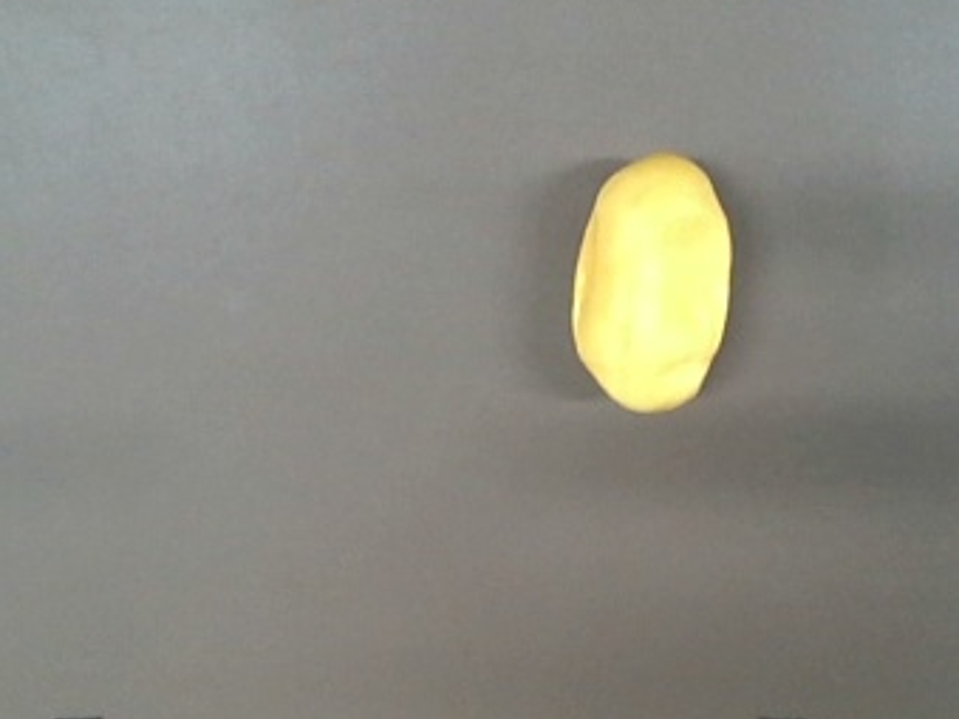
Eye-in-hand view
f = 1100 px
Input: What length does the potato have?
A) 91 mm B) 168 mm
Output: A
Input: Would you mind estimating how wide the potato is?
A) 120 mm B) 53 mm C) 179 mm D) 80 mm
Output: B
